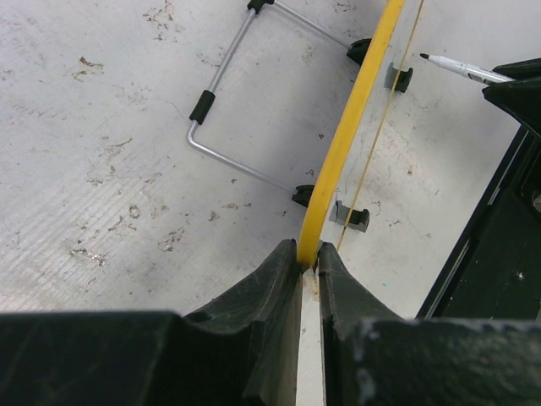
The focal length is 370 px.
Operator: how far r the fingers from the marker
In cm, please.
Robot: 21.4 centimetres
